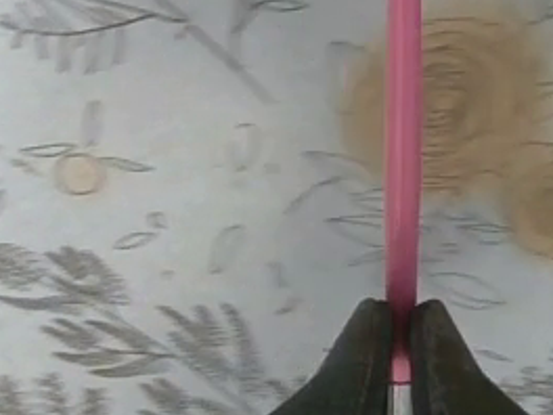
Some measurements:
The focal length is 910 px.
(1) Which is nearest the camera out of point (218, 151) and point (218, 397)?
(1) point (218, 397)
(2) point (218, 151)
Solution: 2
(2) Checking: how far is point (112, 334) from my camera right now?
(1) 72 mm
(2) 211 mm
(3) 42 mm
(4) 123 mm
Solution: 2
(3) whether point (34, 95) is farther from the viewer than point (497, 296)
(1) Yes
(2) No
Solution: 2
